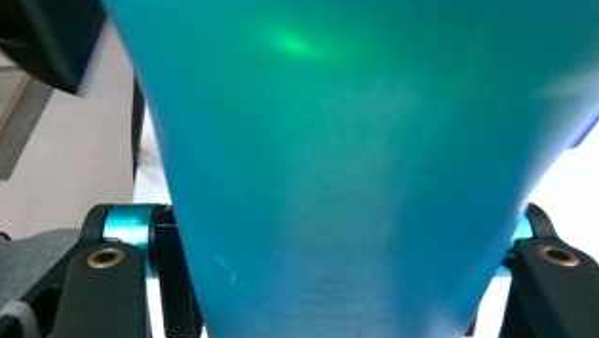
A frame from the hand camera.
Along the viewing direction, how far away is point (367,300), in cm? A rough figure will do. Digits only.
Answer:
6
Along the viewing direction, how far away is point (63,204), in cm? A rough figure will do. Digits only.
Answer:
118
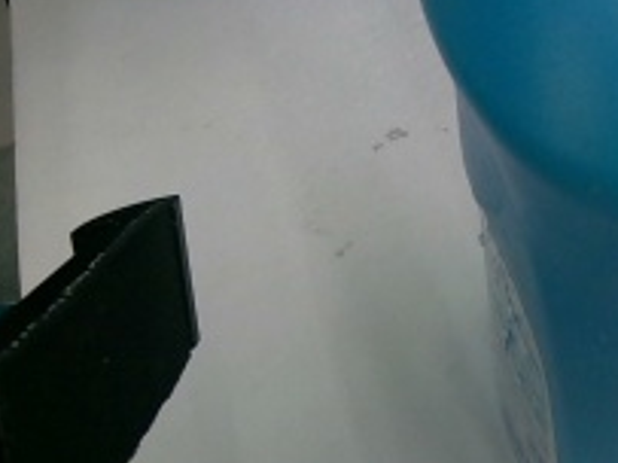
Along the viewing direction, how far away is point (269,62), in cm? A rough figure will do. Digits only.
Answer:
33
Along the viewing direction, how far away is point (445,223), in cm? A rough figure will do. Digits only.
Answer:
25
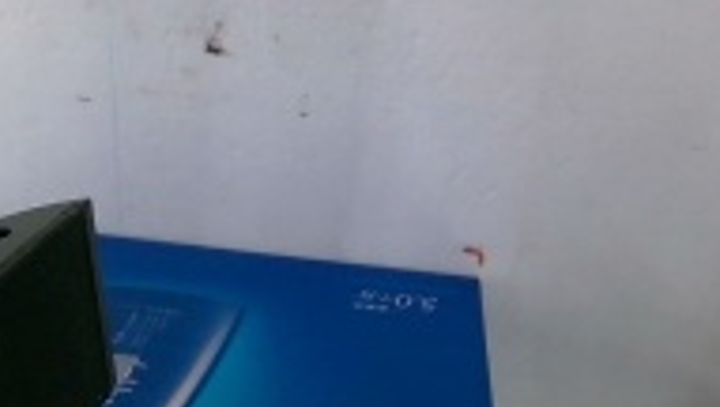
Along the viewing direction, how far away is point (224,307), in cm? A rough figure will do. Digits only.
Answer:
31
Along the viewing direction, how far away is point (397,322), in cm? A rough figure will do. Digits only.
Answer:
31
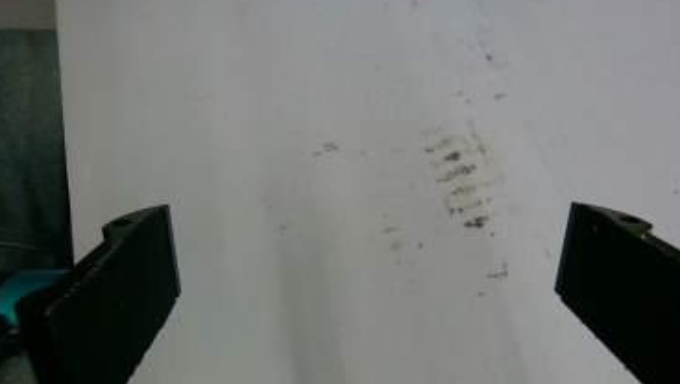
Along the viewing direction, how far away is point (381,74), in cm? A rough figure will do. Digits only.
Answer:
28
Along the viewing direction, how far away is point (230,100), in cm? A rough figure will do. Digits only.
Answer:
27
